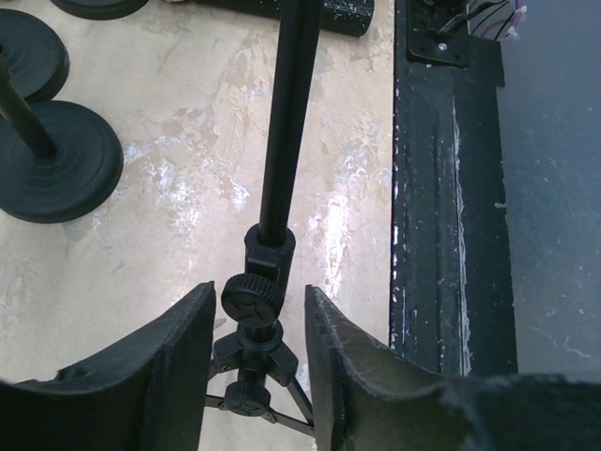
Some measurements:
Input: How far does the spot at pixel [144, 209] lie from the point of view of this shot, in centimeters? No need to be exact. Number only.
Output: 33
Input: i need the depth for the spot at pixel [137, 188]
In centimeters, please. No need to be exact. Number only.
Output: 34
Input: From where this photo was taken, how far away is the spot at pixel [512, 26], in centimeters? No need to be exact. Number only.
Output: 49
Input: i need the depth for the spot at pixel [179, 297]
In centimeters, please. No need to be exact. Number only.
Output: 32
